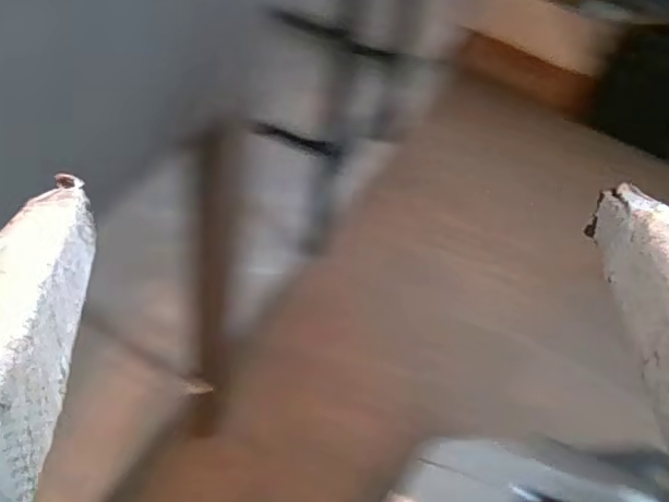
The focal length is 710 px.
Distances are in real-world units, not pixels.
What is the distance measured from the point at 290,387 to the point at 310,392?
1.17 inches

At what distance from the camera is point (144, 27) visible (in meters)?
0.356

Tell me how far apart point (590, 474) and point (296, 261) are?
2.041 feet

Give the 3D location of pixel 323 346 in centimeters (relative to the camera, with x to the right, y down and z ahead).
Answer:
(-1.8, 14.7, 110.7)

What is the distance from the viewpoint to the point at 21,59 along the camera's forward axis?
0.273 meters

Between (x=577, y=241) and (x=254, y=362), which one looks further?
(x=577, y=241)

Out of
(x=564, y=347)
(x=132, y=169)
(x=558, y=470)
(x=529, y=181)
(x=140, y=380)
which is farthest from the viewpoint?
(x=529, y=181)

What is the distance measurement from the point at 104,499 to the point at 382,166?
2.940 ft

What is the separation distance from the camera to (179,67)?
0.413 meters

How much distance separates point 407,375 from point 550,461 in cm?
37.0

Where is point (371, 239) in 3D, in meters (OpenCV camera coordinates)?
(0.066, -0.022, 1.318)

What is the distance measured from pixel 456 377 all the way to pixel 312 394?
0.781ft

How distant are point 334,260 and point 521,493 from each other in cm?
62.1

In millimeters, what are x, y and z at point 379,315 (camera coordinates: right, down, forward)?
(72, 106, 1182)

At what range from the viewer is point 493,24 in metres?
1.638

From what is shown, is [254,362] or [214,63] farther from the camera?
[254,362]

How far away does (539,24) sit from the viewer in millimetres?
1636

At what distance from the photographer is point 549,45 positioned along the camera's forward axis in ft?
5.392

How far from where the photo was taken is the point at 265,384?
1029 millimetres

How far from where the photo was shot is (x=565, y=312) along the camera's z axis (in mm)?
1295

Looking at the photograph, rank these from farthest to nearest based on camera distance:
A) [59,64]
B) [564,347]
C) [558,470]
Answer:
[564,347] → [558,470] → [59,64]

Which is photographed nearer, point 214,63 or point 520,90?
point 214,63

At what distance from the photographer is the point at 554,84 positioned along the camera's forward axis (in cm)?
174.9
